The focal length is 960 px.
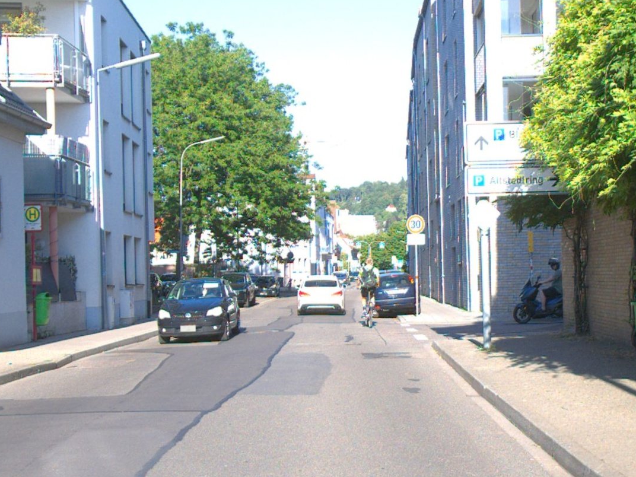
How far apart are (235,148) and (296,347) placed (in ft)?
120

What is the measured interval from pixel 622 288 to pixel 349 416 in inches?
281

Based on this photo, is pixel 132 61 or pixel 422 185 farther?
pixel 422 185

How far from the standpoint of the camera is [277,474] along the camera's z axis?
7.83m

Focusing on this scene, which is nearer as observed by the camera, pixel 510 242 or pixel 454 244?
pixel 510 242

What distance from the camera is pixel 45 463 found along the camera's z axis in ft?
27.8

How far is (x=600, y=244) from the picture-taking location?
17.4 m

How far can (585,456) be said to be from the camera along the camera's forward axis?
7.58 meters

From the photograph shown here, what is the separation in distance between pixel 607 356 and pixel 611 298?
8.38 feet

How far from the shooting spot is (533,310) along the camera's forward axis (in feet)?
86.4

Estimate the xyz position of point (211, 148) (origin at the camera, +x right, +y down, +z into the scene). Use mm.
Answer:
(-5997, -4858, 54480)

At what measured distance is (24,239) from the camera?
21.7 m

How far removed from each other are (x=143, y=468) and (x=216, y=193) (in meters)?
53.4

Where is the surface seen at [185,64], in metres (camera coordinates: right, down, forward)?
(-7.68, -9.60, 56.30)

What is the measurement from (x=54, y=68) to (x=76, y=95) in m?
1.30

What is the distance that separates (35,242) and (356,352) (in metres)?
12.2

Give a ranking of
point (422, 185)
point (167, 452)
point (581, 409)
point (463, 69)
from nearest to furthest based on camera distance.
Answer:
1. point (167, 452)
2. point (581, 409)
3. point (463, 69)
4. point (422, 185)

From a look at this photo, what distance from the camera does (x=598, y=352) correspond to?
1500cm

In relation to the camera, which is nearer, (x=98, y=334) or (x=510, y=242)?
(x=98, y=334)

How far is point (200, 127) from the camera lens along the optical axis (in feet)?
203

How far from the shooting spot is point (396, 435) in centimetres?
947

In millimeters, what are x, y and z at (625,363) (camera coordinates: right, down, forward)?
(4254, 1661, 13130)

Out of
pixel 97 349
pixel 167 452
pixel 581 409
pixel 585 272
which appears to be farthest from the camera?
pixel 97 349
